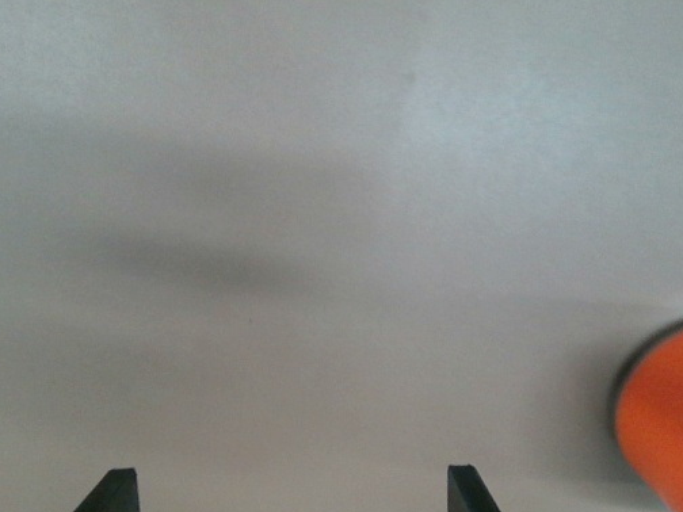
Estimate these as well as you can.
far object the spot at (461,454) vs the spot at (614,67): spot at (461,454)
distance from camera to the spot at (56,73) (cm): 44
the spot at (479,76) distance from viewpoint (cm): 44
spatial distance the spot at (56,73) to the spot at (371,241) (cm): 31
viewer distance to the spot at (637,375) (cm): 46
